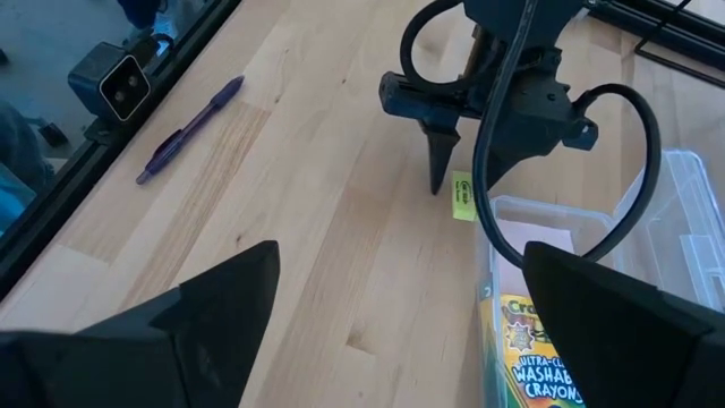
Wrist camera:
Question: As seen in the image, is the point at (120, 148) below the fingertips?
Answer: No

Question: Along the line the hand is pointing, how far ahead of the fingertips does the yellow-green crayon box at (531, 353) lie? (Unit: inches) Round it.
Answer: Roughly 5 inches

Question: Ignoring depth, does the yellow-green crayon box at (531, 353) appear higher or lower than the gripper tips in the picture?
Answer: Lower

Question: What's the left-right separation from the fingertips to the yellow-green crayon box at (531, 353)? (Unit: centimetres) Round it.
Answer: Right by 12 centimetres

